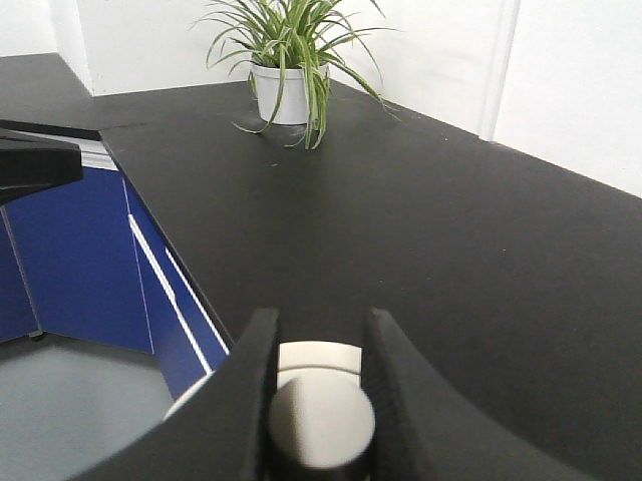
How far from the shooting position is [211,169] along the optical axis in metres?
0.925

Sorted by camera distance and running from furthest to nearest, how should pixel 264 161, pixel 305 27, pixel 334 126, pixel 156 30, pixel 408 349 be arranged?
pixel 156 30, pixel 334 126, pixel 305 27, pixel 264 161, pixel 408 349

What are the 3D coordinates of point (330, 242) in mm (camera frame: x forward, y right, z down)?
(706, 13, 27)

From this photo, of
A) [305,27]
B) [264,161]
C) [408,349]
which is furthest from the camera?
[305,27]

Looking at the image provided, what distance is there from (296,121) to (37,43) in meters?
1.193

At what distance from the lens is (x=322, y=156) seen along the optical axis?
99.2cm

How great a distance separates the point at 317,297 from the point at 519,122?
68.3 cm

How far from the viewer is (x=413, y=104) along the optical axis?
4.275ft

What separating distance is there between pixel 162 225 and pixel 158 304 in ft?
1.510

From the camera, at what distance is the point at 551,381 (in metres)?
0.487

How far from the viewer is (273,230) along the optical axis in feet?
2.397

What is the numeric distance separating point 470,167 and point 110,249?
2.907 feet

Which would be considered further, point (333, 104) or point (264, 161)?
point (333, 104)

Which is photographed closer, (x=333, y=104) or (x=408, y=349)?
(x=408, y=349)

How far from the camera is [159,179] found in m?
0.883

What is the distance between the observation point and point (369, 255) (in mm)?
679

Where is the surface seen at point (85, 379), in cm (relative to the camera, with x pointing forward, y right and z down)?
(149.4, -70.3, 46.7)

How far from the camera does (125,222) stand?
1.210m

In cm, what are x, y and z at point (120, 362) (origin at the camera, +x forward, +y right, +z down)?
(155.5, -62.4, 43.3)

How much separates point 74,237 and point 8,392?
56.2 cm

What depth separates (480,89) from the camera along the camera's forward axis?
1107 millimetres

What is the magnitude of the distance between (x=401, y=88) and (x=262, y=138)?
458 millimetres

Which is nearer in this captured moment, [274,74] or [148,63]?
[274,74]
